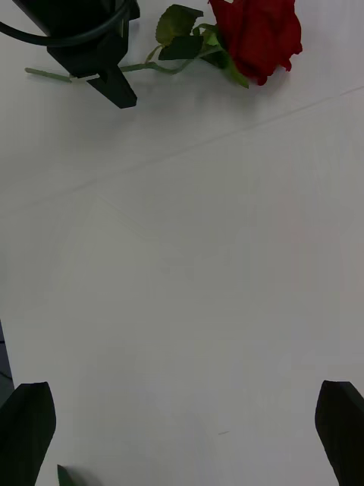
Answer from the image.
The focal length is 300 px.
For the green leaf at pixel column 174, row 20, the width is 3.1 cm.
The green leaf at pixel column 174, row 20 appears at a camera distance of 27.7 cm.
